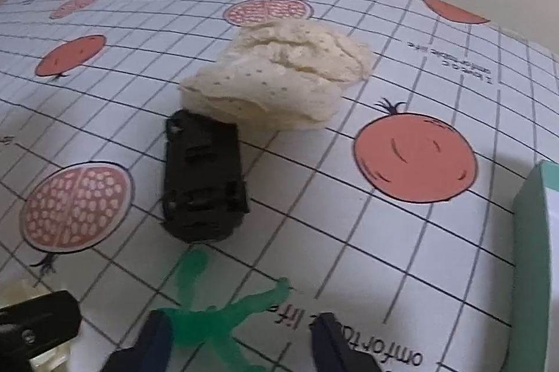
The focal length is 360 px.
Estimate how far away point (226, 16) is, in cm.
26.2
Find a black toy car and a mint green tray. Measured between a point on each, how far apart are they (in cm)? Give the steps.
Black toy car: pixel (203, 182), depth ≈ 14.4 cm
Mint green tray: pixel (531, 269), depth ≈ 11.2 cm
Gap across the image ≈ 14.0 cm
Depth gap = 14.4 - 11.2 = 3.2 cm
Straight-line distance = √(gap across the image² + depth gap²) = √(14.0² + 3.2²) = 14.4 cm
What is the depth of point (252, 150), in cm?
18.2
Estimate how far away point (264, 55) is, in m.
0.173
